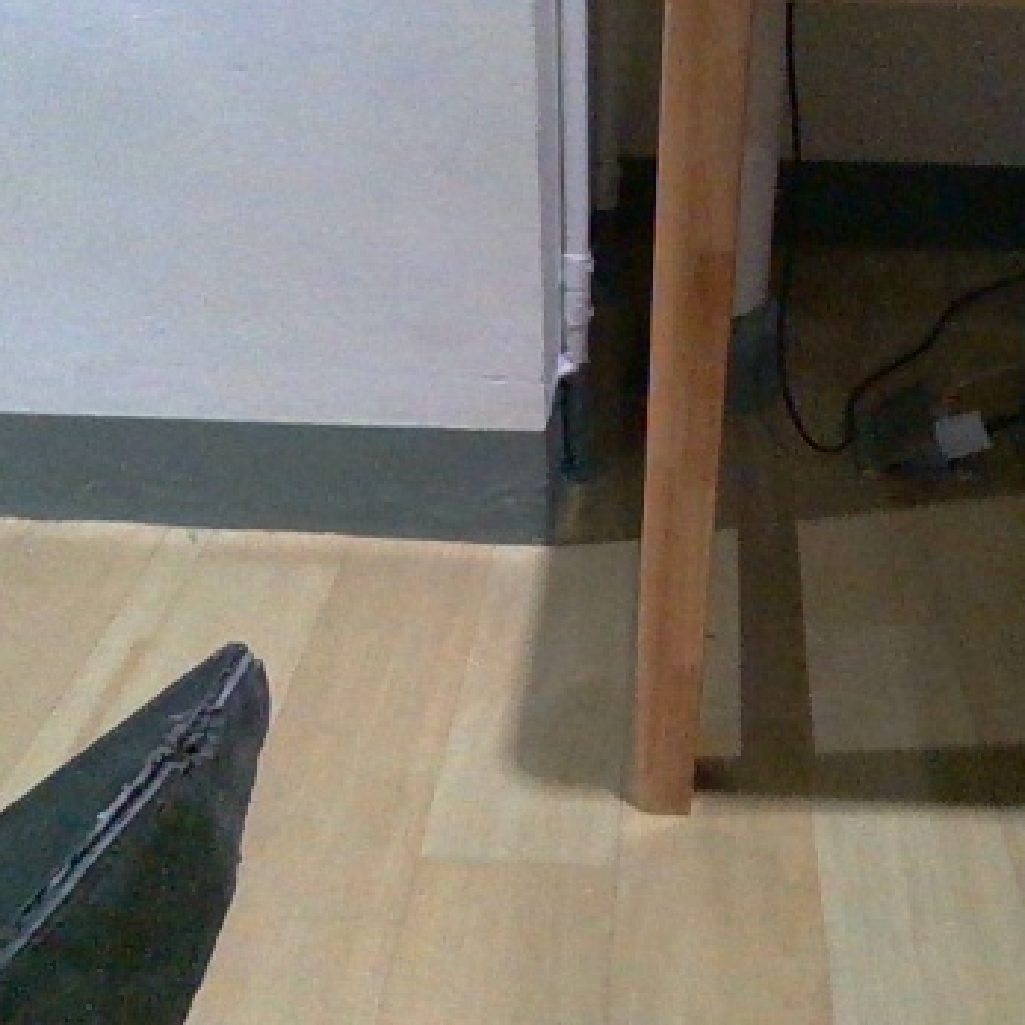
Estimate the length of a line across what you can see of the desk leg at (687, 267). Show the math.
Actual size ~ 4.1 cm
Edge pixels: (652, 266), (735, 270)
Size in the image = sqrt((735 - 652)**2 + (270 - 266)**2) = 83 px
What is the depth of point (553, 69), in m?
0.845
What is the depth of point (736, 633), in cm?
90.2
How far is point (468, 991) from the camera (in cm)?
64.5
